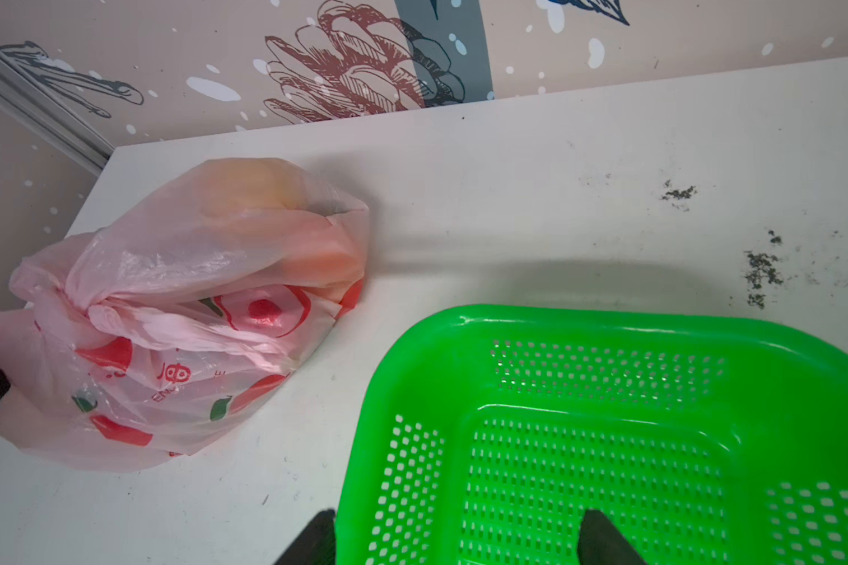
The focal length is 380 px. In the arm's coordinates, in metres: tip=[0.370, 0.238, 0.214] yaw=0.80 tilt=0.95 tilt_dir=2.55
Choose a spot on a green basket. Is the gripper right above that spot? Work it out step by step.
Green basket: at (750, 455)
Going straight down, the gripper lands at: (529, 523)
Offset right in the picture ≈ 0.143 m
Offset up in the picture ≈ 0.038 m
Picture right, in the arm's axes = (cos(yaw), sin(yaw)) = (cos(0.80), sin(0.80)) = (0.697, 0.717)
Picture up, in the arm's axes = (-sin(yaw), cos(yaw)) = (-0.717, 0.697)
Move = offset right × picture right + offset up × picture up = 0.143 × (0.697, 0.717) + 0.038 × (-0.717, 0.697) = (0.072, 0.129) m
Target = tip + move = (0.370, 0.238) + (0.072, 0.129) = (0.442, 0.367) m
Length of the move = √(0.072² + 0.129²) = 0.148 m
Lined up (within 0.02 m)? 0.148 ≥ 0.02, so no
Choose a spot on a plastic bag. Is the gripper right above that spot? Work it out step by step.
Plastic bag: at (182, 306)
Going straight down, the gripper lands at: (529, 523)
Offset right in the picture ≈ -0.212 m
Offset up in the picture ≈ 0.122 m
Picture right, in the arm's axes = (cos(yaw), sin(yaw)) = (cos(0.80), sin(0.80)) = (0.697, 0.717)
Picture up, in the arm's axes = (-sin(yaw), cos(yaw)) = (-0.717, 0.697)
Move = offset right × picture right + offset up × picture up = -0.212 × (0.697, 0.717) + 0.122 × (-0.717, 0.697) = (-0.235, -0.067) m
Target = tip + move = (0.370, 0.238) + (-0.235, -0.067) = (0.135, 0.171) m
Length of the move = √((-0.235)² + (-0.067)²) = 0.244 m
Lined up (within 0.02 m)? 0.244 ≥ 0.02, so no
